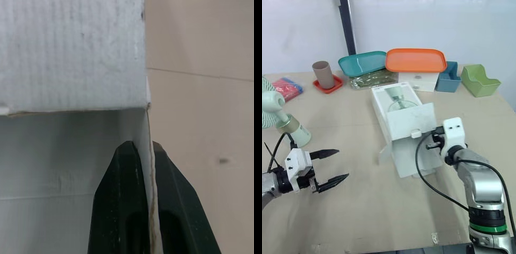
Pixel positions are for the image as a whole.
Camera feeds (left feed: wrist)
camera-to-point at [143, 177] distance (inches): 2.7
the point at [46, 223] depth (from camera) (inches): 4.0
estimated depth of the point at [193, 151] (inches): 5.7
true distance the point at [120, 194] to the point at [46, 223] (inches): 2.5
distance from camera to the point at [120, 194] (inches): 2.5
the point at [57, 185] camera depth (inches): 4.4
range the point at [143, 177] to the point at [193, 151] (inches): 3.4
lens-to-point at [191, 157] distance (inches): 5.6
